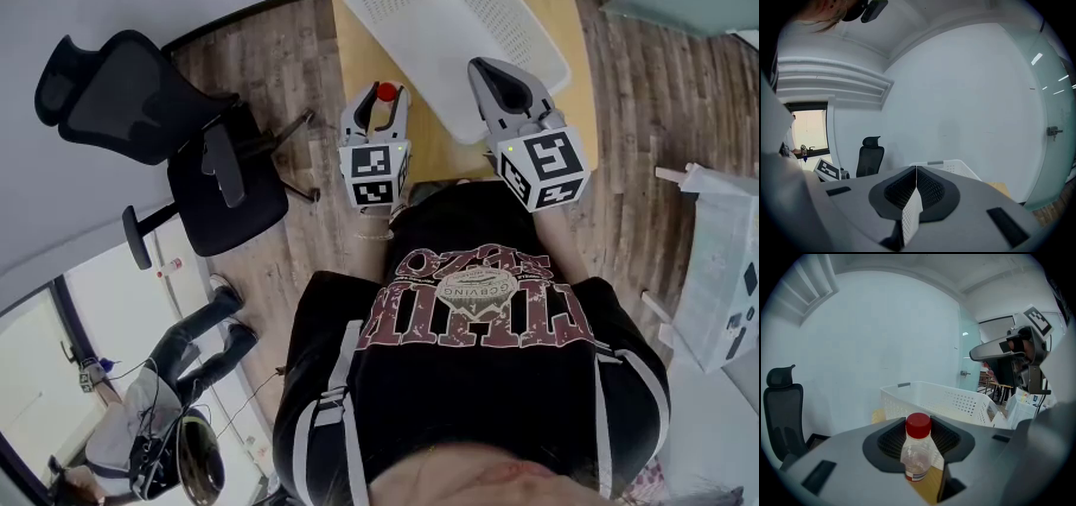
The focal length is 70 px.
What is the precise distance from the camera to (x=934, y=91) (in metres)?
0.804

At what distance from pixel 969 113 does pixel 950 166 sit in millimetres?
547

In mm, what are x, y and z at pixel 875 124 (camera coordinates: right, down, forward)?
(-859, -77, 1397)

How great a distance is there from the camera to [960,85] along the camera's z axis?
0.633 metres

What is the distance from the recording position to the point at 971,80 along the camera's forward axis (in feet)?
1.849

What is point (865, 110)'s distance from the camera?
1227mm

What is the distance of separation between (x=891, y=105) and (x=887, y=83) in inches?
17.88

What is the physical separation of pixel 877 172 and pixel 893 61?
2160 mm

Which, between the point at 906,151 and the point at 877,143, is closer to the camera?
the point at 877,143

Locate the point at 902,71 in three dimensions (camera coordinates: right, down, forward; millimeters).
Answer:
(-252, -943, 1056)

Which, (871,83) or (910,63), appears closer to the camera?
(910,63)

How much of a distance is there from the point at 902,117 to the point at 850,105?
39.14 inches

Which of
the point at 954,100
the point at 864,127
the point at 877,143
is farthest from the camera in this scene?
the point at 864,127

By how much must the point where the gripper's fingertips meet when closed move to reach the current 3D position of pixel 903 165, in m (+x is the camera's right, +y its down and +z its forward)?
(-0.233, 0.586, 1.071)

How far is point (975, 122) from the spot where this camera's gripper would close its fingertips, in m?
0.736

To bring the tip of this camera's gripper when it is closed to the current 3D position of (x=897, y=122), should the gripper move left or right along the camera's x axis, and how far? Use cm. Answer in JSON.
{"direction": "left", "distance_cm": 33.8}

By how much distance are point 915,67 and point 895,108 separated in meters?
0.711

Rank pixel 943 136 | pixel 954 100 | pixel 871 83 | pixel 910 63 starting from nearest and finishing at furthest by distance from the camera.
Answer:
1. pixel 954 100
2. pixel 943 136
3. pixel 910 63
4. pixel 871 83

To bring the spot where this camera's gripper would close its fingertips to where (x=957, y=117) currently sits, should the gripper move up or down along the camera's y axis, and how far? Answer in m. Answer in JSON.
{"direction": "up", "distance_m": 0.159}

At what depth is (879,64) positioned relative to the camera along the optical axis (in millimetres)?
1289

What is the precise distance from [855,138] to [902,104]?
1.018 m

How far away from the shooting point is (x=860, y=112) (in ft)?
3.801

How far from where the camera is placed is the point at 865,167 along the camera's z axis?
0.837 metres

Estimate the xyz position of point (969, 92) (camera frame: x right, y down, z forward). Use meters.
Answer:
(0.495, -0.346, 0.596)

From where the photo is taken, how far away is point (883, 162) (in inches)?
62.59

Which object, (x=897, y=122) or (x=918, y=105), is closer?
(x=918, y=105)

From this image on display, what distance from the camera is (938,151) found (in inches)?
32.46
